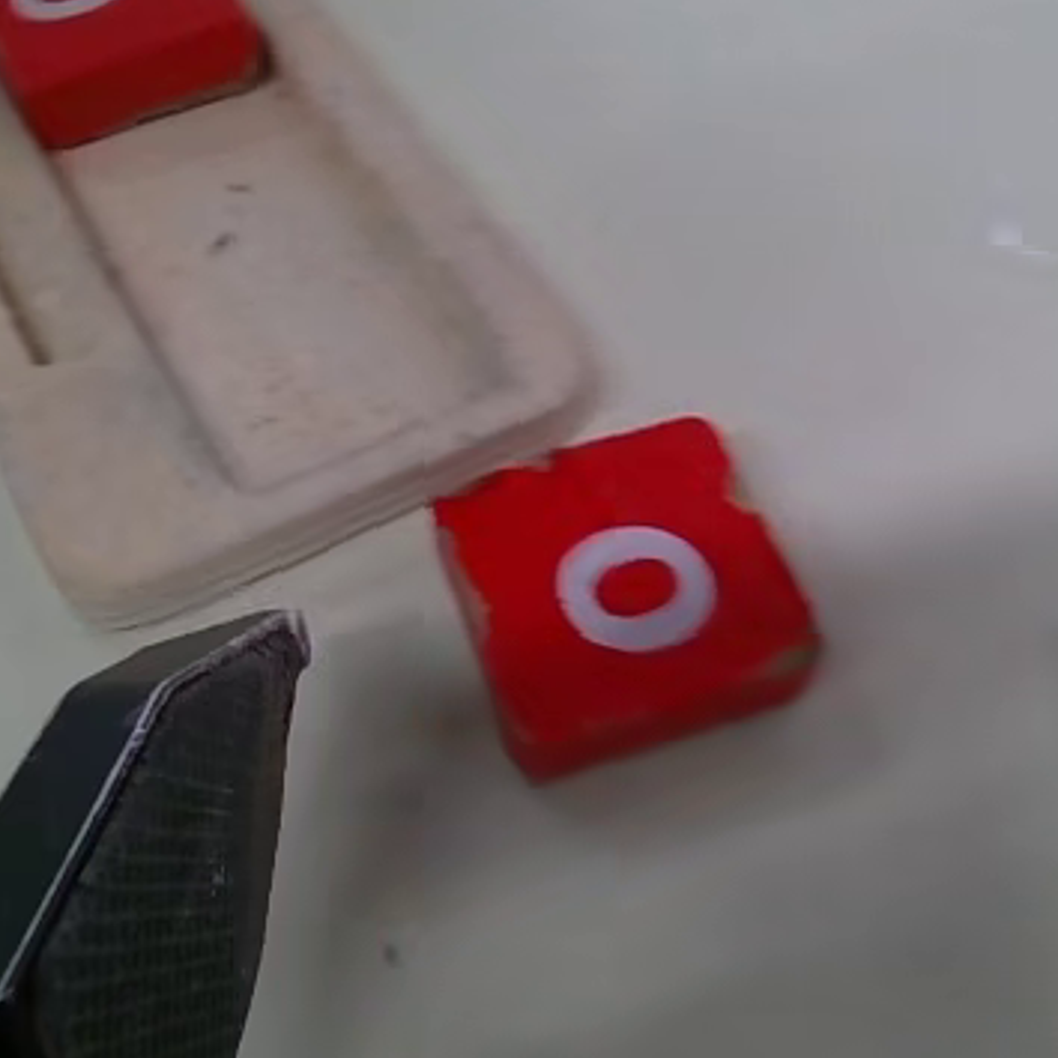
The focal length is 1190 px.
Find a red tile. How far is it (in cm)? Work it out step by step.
Pixel: (638, 614)
Endpoints: (475, 642), (773, 543)
Apparent size = √((773 - 475)² + (642 - 543)²) = 314 px
Physical size ≈ 3.0 cm
Distance = focal length · physical size / apparent size = 1190 · 3.0 / 314 = 11.4 cm
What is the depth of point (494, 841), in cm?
10.6
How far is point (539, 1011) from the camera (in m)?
0.099
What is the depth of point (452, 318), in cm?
13.8
